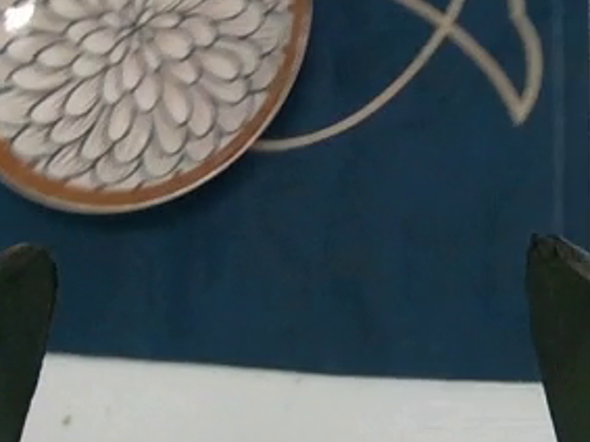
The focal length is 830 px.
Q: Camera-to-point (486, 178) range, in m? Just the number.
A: 0.402
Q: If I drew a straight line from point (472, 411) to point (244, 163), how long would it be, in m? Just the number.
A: 0.167
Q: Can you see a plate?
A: yes
